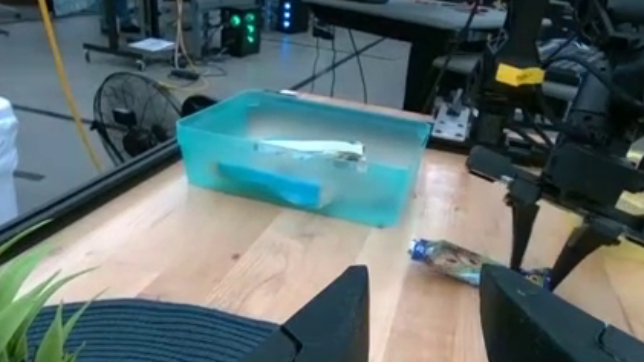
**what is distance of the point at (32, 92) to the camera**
3273 millimeters.

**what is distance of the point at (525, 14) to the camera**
614 millimeters.

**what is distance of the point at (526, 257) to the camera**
470 millimeters.

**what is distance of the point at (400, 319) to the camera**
375 millimeters.

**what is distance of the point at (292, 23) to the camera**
4950 millimeters.

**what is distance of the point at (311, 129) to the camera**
697 millimeters.

